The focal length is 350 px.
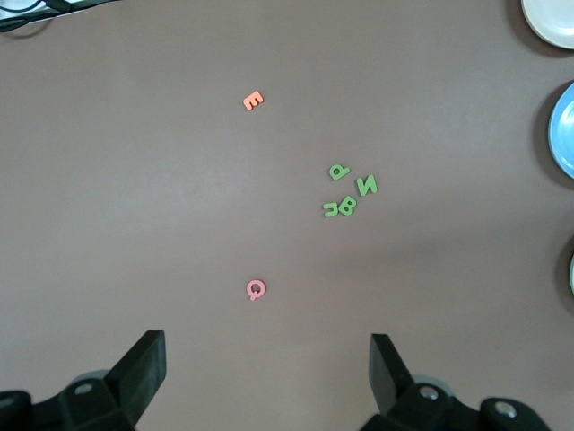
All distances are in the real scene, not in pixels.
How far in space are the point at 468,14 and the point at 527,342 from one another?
590 mm

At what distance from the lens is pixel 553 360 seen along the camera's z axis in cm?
63.1

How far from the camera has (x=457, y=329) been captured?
630 mm

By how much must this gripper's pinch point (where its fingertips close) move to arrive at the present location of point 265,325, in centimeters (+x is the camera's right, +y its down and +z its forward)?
(-3.4, 13.2, 47.3)

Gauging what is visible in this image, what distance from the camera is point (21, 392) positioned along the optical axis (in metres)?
0.103

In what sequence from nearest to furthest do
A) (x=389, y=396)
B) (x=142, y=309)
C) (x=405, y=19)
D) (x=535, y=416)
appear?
(x=535, y=416) → (x=389, y=396) → (x=405, y=19) → (x=142, y=309)

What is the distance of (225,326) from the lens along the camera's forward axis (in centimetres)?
63.9

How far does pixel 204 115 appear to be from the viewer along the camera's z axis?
612mm

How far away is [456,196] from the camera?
613 mm

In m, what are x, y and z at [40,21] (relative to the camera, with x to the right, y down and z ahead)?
(-0.436, -0.347, 0.605)

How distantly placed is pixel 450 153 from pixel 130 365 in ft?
2.024

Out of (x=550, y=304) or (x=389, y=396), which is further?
(x=550, y=304)

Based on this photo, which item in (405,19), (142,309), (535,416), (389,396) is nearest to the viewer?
(535,416)

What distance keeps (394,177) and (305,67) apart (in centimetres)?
24.6

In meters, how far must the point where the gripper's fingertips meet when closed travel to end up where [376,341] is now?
0.052

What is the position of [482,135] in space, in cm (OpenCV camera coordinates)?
(33.7, -14.7, 60.4)

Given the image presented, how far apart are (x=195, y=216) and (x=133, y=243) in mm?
125

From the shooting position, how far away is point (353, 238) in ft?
2.043

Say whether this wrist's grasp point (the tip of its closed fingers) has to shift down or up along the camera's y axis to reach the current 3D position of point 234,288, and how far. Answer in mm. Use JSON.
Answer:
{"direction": "down", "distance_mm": 64}

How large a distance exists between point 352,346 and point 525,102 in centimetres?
52.6

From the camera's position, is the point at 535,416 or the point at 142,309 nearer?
the point at 535,416

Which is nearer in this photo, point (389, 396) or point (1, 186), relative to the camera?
point (389, 396)

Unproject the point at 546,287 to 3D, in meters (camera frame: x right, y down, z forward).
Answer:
(0.464, 0.123, 0.622)

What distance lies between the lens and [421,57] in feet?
1.957

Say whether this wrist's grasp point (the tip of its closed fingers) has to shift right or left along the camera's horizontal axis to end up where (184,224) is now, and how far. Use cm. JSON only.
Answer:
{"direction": "left", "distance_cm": 18.0}

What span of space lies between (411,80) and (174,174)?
44.8 centimetres

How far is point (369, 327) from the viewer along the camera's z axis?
0.634 meters
